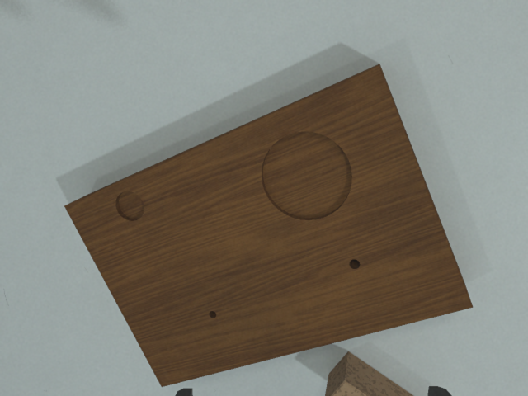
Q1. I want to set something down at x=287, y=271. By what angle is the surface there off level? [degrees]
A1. 0

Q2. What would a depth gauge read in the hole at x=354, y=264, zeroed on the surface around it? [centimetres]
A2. 1.1

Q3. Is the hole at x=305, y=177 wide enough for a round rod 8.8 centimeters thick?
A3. no

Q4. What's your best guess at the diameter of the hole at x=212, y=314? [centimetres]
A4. 0.5

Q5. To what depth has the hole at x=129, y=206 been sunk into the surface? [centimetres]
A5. 0.4

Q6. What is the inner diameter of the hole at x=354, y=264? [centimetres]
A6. 0.6

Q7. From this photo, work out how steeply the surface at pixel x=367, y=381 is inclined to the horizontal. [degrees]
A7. 90

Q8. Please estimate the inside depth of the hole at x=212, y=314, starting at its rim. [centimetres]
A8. 0.5

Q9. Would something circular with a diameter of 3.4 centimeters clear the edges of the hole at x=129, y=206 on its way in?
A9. no

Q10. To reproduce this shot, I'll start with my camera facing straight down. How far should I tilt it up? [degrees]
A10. 22

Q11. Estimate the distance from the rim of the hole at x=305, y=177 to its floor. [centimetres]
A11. 0.4

